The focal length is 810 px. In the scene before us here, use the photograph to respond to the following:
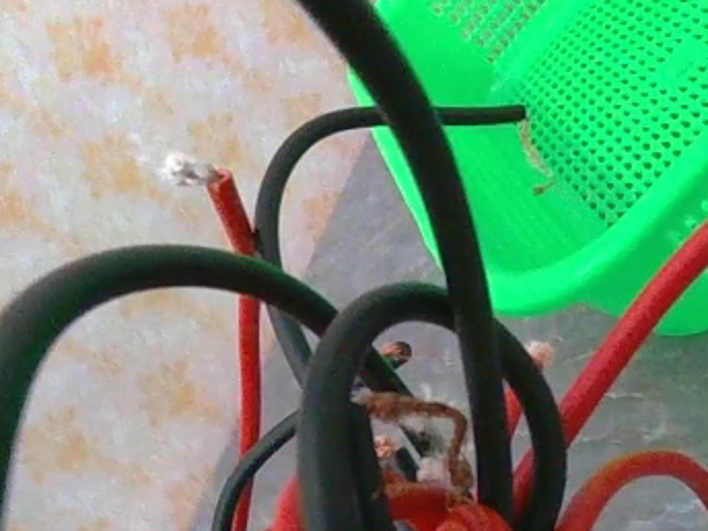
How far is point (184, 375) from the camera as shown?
69.9cm

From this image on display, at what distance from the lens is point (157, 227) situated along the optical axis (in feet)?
2.309

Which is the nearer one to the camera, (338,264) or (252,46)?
(338,264)

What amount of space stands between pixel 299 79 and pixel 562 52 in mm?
331

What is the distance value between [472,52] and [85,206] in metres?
0.329

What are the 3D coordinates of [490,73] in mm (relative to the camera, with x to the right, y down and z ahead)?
(94, -131, 554)

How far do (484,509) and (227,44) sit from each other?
71.8 centimetres

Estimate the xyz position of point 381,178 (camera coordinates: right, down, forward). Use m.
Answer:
(0.024, -0.069, 0.652)

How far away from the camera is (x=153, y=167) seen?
0.708 metres

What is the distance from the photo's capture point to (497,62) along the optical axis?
0.554m

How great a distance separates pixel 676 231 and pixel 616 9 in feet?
0.968

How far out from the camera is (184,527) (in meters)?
0.682

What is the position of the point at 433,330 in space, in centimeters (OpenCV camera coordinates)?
(4.8, 3.8, 47.5)

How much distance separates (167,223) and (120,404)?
15.4 cm

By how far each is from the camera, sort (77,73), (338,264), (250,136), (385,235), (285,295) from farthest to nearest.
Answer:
(250,136)
(77,73)
(338,264)
(385,235)
(285,295)

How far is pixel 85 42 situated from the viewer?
0.692 meters

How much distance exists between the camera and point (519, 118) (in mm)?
505

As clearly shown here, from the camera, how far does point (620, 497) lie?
0.301m

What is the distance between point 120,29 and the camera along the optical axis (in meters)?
0.708

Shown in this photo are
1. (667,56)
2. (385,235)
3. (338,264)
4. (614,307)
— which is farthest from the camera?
(338,264)

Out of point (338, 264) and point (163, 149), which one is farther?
point (163, 149)

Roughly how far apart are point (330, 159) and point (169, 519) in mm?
355

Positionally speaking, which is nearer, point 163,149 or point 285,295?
point 285,295
